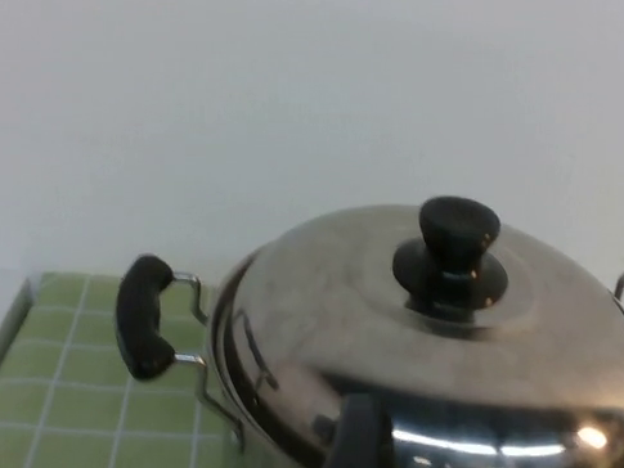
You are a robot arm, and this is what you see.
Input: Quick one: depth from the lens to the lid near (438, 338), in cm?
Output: 33.9 cm.
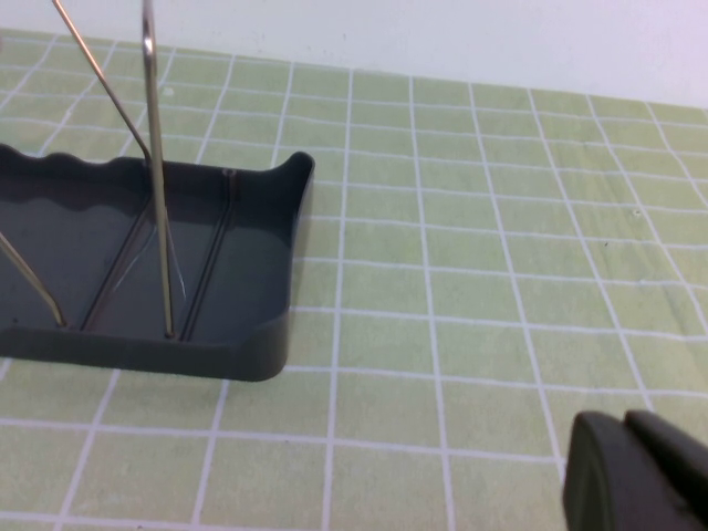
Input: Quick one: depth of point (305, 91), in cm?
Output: 53.6 cm.
